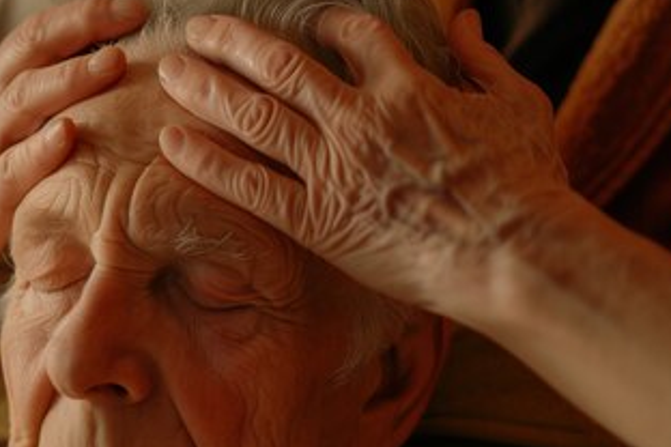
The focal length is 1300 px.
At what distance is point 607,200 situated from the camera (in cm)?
135

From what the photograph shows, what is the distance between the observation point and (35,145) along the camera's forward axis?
0.99 meters

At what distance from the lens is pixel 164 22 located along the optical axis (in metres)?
1.04

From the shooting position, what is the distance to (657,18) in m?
1.37

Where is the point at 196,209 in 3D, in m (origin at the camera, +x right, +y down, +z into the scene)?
(-0.10, -0.01, 0.95)

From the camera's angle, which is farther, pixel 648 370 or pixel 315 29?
pixel 315 29

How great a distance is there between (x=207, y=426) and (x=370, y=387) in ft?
0.59

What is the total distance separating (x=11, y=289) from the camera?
1063 millimetres

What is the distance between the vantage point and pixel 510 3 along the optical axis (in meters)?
1.55

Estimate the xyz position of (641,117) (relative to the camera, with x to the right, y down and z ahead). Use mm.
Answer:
(309, -107, 1361)

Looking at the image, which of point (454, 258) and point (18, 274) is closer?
point (454, 258)

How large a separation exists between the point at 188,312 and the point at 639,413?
34cm

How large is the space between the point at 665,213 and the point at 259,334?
569mm

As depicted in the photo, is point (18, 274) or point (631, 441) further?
point (18, 274)

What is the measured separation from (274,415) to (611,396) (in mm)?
262

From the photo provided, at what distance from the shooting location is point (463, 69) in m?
1.06

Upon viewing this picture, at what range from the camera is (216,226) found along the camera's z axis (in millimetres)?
952

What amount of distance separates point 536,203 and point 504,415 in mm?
357

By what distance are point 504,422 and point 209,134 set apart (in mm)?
408

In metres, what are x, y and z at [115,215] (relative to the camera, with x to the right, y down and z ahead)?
(-0.16, -0.01, 0.94)

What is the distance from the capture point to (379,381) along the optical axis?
109 centimetres
